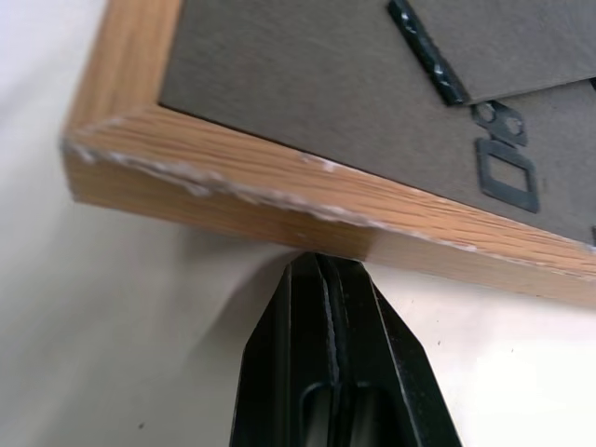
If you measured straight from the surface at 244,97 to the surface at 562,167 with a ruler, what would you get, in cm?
10.6 cm
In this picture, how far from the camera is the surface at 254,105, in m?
0.062 m
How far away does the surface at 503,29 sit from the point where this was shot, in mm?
118 mm
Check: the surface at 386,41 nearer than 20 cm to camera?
yep
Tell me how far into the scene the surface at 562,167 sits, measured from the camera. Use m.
0.114 m
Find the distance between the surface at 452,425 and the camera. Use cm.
5.5 cm
